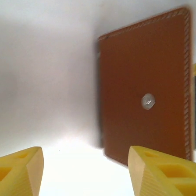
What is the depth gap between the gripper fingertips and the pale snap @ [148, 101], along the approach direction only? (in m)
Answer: ~0.030 meters
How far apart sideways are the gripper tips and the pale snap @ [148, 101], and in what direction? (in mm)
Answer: 41 millimeters right
